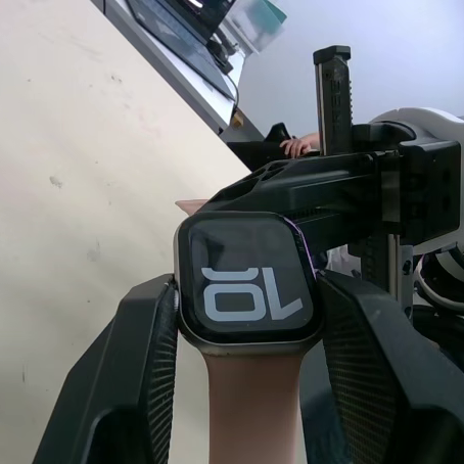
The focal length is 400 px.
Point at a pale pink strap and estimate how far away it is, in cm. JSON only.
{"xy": [252, 390], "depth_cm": 9.0}
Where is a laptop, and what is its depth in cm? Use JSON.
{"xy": [182, 25], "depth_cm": 96.2}
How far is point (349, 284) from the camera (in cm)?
8.9
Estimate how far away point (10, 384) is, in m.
0.161
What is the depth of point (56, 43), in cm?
38.2
